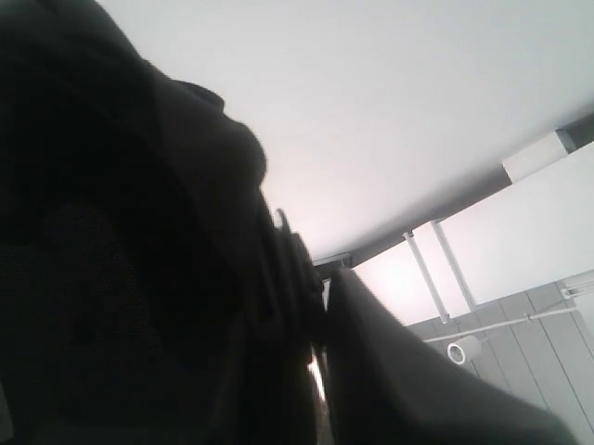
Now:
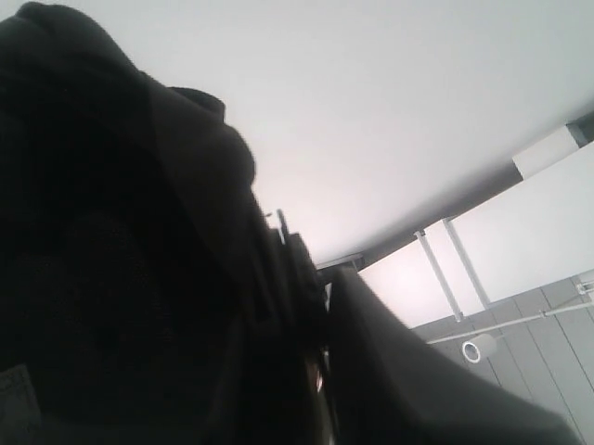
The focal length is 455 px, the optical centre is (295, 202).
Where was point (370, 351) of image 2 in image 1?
on the gripper
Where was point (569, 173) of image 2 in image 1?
[558, 178]
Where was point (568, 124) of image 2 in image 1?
[558, 130]
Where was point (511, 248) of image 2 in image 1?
[499, 252]
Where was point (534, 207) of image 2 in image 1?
[522, 211]
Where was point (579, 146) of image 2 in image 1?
[568, 151]
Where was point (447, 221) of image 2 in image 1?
[436, 223]
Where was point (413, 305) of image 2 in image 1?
[400, 306]
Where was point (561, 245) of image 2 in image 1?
[547, 249]
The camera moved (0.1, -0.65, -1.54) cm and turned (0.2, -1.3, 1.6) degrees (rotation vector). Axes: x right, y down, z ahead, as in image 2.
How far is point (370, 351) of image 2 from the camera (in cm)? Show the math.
Match in image 1: it moves with the camera, so can't triangulate
Depth ≈ 7.8 cm
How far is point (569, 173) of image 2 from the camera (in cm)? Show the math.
Match in image 1: (558, 178)
Lens distortion: small
Corrected for the turn = (558, 178) rotated by (-0.2, 1.3, -1.6) degrees = (571, 172)
Shift in x = 571 − 569 = 2 px, too small to triangulate
Depth ≈ 262.0 cm
